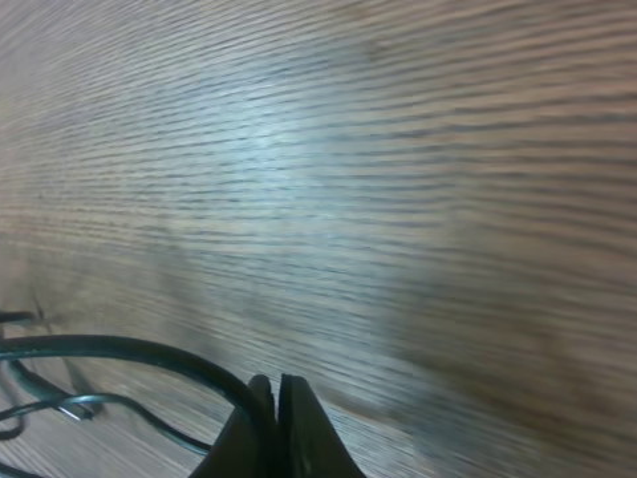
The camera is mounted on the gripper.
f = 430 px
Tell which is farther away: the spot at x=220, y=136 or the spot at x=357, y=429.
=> spot at x=220, y=136
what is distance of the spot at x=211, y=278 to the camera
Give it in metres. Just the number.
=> 0.143
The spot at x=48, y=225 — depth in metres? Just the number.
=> 0.210
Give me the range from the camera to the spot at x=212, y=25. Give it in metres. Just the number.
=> 0.137
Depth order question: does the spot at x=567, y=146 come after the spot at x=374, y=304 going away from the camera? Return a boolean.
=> false
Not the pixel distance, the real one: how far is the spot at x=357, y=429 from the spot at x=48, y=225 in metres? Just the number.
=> 0.186
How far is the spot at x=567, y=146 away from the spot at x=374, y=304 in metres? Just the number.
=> 0.054
